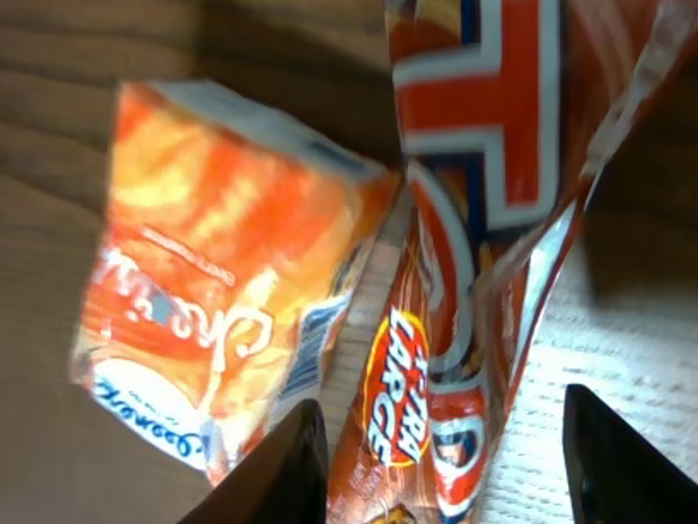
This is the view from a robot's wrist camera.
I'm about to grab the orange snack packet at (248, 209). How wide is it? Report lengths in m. approximately 0.048 m
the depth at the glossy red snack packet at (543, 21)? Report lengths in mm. approximately 64 mm
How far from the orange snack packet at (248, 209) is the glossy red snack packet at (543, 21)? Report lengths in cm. approximately 5.6 cm
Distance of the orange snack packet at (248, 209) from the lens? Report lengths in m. approximately 0.092 m
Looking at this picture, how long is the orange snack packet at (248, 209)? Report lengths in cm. approximately 7.0 cm
